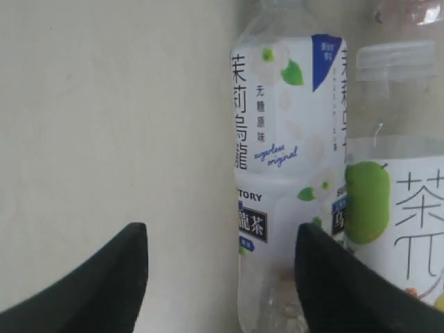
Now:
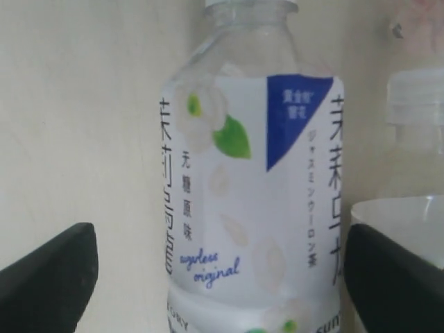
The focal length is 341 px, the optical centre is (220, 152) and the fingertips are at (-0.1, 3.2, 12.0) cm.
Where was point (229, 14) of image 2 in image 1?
[272, 0]
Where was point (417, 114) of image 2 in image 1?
[374, 73]
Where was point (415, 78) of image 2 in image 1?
[375, 50]
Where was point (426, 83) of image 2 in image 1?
[381, 53]
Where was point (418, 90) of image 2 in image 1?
[376, 58]
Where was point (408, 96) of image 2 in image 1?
[370, 62]
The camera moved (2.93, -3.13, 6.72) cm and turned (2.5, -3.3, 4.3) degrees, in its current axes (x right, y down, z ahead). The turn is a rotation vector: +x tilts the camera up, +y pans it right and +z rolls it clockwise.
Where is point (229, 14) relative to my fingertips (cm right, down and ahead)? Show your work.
In image 1: (272, 0)
Lens distortion: small
Corrected for the turn = (272, 0) rotated by (-2.5, 3.3, -4.3) degrees = (280, 12)
Disparity in x = 280 - 229 = 51 px
Pixels from centre = 280 - 220 = 60 px
Depth = (focal length · move right - pixels from centre · move ahead) / disparity = (341 · 2.93 - 60 · 6.72) / 51 = (999.13 - 403.2) / 51 = 595.93 / 51 = 11.7 cm
Right of the camera = (x - centre x) · depth / focal length = (229 - 220) · 11.7 / 341 = 0.3 cm
Down from the camera = (y - centre y) · depth / focal length = (14 - 152) · 11.7 / 341 = -4.7 cm
From the fingertips = (right, down, depth) - fingertips = (0.3, -4.7, 11.7) - (-0.1, 3.2, 12.0) = (0.4, -7.9, -0.3) cm
Between the fingers? no
